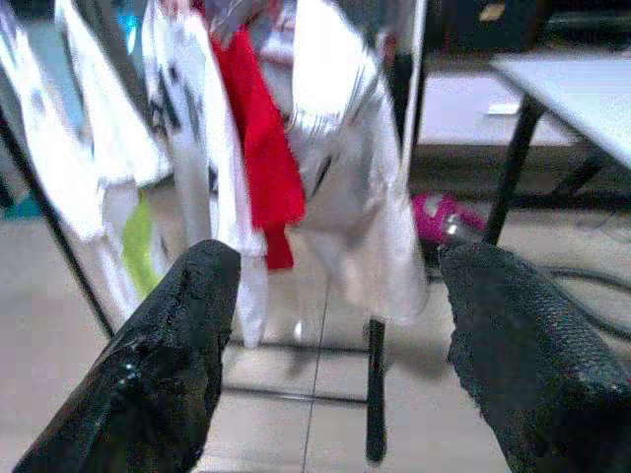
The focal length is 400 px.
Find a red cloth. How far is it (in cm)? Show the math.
Pixel: (277, 194)
Endpoints: (244, 154), (287, 144)
Size in pixels = √((287 − 244)² + (154 − 144)²) = 44 px
Actual size ≈ 5.5 cm
Depth = focal length × actual size ÷ size in pixels = 400 × 5.5 ÷ 44 = 50.0 cm
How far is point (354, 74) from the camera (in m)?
0.452
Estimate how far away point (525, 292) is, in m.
0.072
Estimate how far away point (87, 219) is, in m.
0.576
